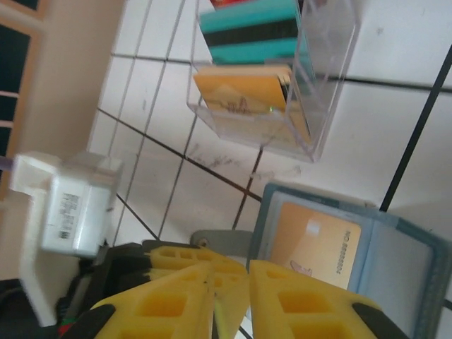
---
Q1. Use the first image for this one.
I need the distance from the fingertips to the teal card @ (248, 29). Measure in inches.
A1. 6.0

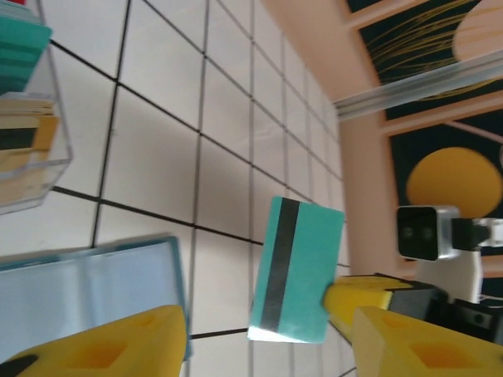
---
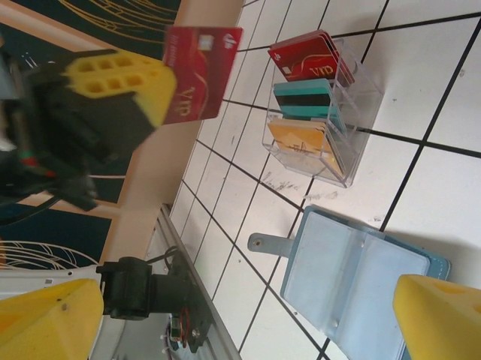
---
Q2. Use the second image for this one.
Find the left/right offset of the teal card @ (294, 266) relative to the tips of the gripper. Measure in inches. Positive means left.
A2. -0.7

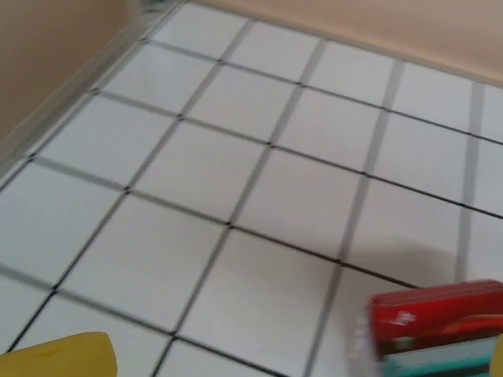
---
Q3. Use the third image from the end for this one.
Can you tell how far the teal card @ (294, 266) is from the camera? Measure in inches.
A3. 8.0

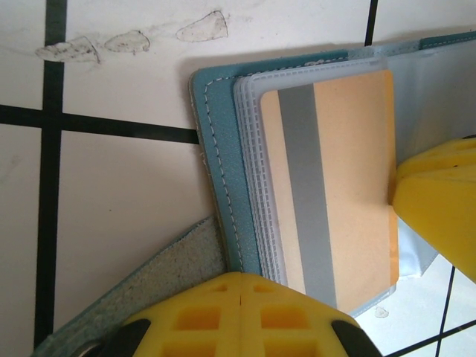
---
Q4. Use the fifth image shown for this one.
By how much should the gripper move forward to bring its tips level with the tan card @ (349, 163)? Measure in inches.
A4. 0.9

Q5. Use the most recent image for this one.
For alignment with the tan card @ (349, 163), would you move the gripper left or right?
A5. right

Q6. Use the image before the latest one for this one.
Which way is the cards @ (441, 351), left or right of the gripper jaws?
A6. right

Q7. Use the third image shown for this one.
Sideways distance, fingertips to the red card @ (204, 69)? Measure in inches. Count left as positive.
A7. 1.1

